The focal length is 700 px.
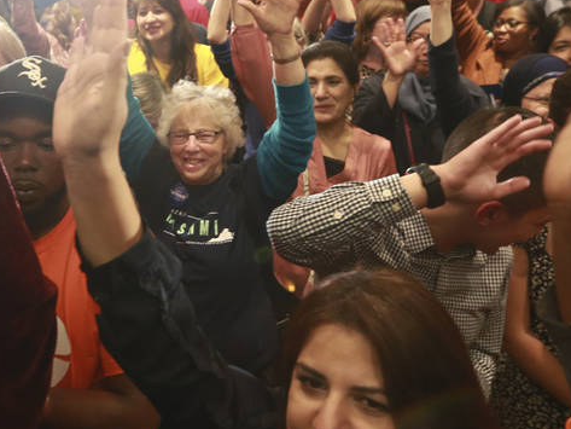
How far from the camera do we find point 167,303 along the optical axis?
107 cm

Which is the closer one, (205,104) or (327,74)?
(205,104)

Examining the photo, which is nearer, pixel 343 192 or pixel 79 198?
pixel 79 198

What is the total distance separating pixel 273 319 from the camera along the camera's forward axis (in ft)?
7.44

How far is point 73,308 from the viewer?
4.76 feet

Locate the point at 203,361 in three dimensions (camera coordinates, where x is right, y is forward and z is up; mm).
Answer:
(-134, 1131, -231)

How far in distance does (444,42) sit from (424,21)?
3.09 ft

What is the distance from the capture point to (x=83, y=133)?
1.05m

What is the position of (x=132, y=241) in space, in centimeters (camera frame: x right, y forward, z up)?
(-23, 105, -4)

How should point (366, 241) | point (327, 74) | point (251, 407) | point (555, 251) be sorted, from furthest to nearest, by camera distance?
point (327, 74), point (366, 241), point (251, 407), point (555, 251)

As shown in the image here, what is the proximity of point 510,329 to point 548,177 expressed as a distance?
1367 mm

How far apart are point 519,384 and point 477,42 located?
244 centimetres

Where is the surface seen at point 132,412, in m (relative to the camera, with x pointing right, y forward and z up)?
(-0.31, 1.40, -0.39)

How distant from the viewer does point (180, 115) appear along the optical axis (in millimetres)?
2298

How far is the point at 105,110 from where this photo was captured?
106 cm

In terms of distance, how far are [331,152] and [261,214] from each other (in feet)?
2.34

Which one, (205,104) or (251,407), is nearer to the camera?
(251,407)

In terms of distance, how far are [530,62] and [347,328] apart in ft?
6.74

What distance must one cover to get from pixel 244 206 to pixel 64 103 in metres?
1.16

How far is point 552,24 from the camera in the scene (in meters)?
3.38

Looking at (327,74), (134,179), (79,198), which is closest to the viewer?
(79,198)

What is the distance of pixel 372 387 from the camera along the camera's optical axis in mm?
1154

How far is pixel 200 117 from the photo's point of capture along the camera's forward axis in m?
2.27
